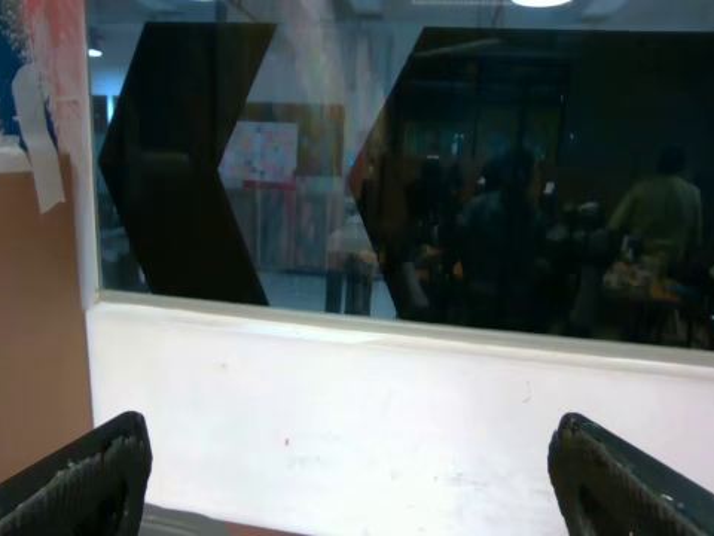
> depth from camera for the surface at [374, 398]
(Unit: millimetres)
The surface at [374, 398] sits about 736 mm away.
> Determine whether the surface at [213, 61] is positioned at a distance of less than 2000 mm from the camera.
yes
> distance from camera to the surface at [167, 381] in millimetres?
About 787 mm.
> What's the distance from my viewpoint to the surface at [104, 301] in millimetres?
About 790 mm.
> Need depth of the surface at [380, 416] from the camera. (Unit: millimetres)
I'd say 741 mm.
